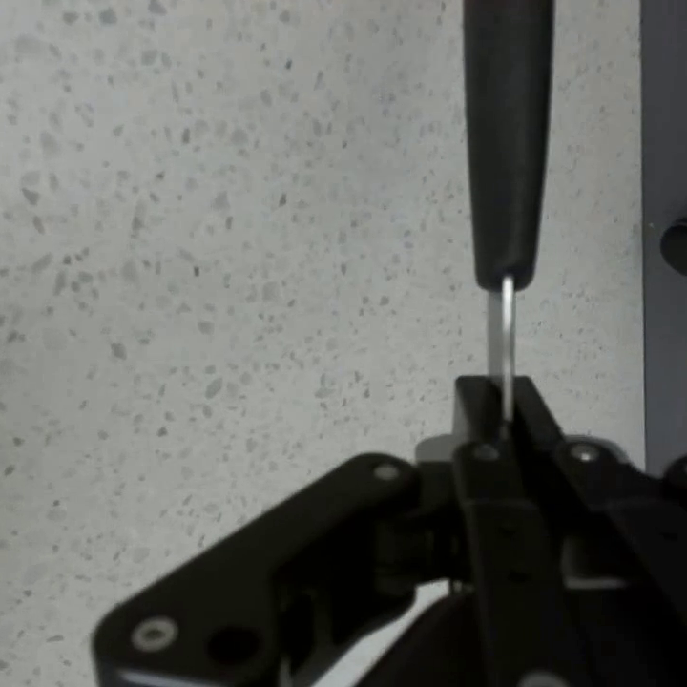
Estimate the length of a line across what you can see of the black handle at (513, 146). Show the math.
Real size ≈ 1.6 cm
Endpoints: (468, 146), (547, 146)
Size in the image = 547 − 468 = 79 px
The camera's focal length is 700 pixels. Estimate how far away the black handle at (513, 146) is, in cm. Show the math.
Depth = focal length × real size / size in the image = 700 × 1.6 / 79 = 14.2 cm
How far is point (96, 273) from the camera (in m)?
0.143
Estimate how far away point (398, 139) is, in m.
0.200
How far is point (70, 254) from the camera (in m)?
0.138
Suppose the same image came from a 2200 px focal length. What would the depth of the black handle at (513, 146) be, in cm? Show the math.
Depth = focal length × real size / size in the image = 2200 × 1.6 / 79 = 44.6 cm
